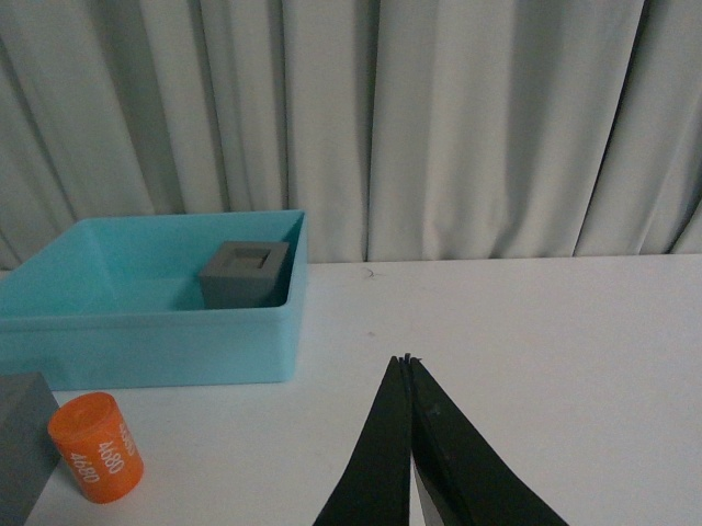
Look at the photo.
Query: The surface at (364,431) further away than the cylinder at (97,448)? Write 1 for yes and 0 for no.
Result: 0
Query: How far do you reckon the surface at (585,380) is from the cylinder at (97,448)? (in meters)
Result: 0.466 meters.
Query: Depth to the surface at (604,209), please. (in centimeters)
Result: 64.5 centimeters.
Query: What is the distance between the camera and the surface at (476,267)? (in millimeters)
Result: 673 millimeters.
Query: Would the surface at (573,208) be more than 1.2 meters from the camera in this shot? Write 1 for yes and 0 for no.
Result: 0
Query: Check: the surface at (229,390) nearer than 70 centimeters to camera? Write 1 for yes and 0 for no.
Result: 1
